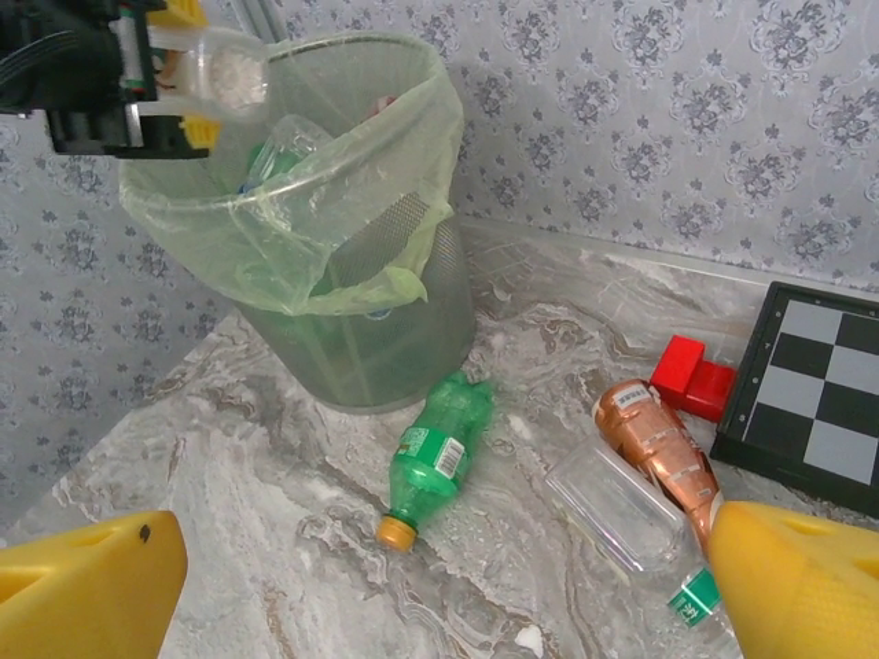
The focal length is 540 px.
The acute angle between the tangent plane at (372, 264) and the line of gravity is 10 degrees.
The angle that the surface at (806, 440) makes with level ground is 1 degree.
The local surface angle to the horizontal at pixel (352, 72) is 85 degrees.
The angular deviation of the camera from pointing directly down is 44 degrees.
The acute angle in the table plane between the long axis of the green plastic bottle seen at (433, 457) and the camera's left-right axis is 65 degrees.
